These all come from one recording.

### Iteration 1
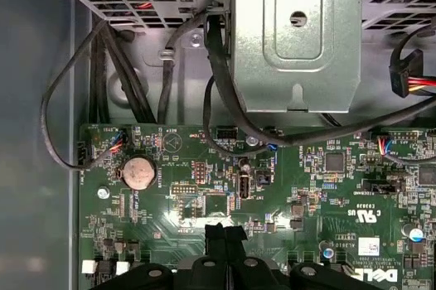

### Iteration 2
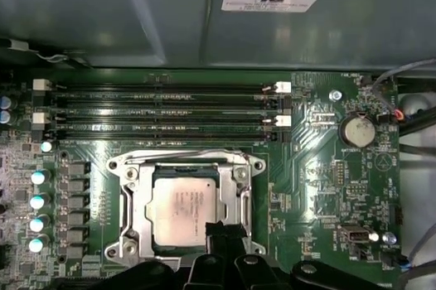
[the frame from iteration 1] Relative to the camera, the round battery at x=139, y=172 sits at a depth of 20 cm.
